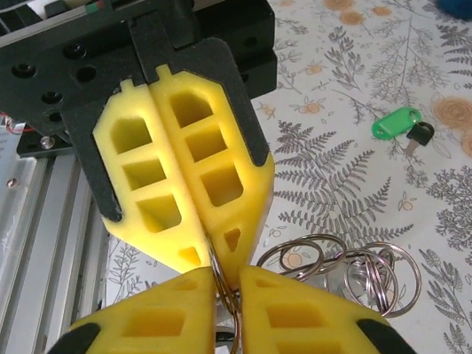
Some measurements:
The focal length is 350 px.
<question>From the middle of the image, which direction, right or left, should a sideways sweep go so that it meets the green tag located at (x=398, y=122) on its way to the border? Format: JSON</question>
<answer>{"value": "right"}</answer>
<question>If a crop mistakenly cut the green tag located at (x=398, y=122) out of the photo, which half was kept, left or right? Format: JSON</question>
<answer>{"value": "left"}</answer>
